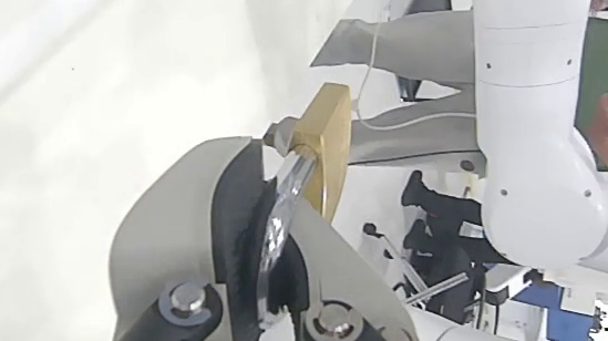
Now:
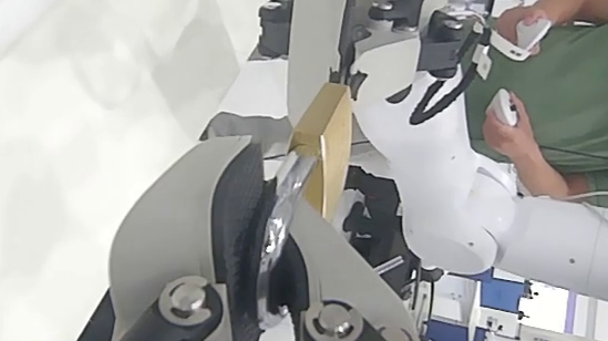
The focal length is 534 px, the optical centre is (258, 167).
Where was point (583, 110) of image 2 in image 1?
out of view
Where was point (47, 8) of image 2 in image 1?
out of view
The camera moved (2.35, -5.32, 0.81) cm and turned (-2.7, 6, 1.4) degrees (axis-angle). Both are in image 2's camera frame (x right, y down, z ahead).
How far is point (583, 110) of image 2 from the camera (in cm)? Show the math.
Match in image 1: out of view, so can't triangulate
Depth ≈ 95.3 cm
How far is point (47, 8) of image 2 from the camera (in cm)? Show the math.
Match in image 1: out of view, so can't triangulate
Depth ≈ 29.3 cm
